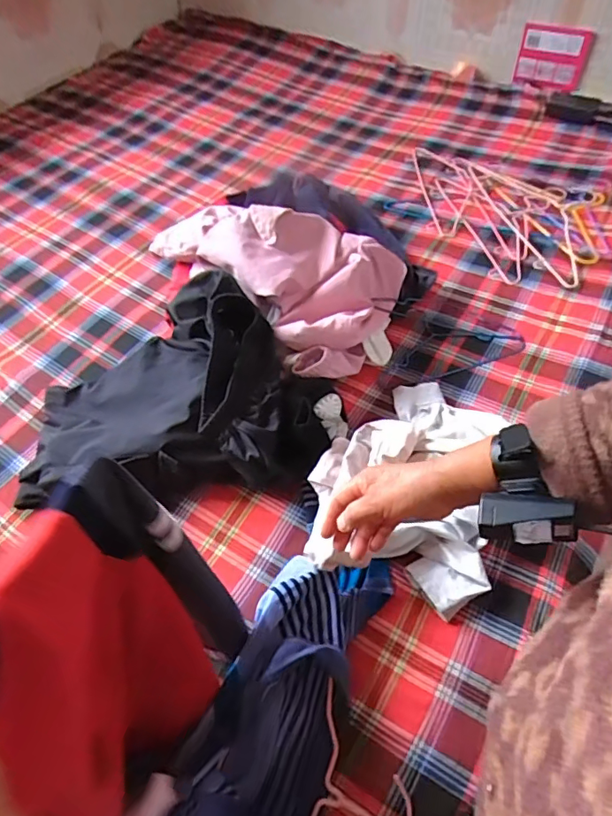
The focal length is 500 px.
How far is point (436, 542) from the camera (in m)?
0.67
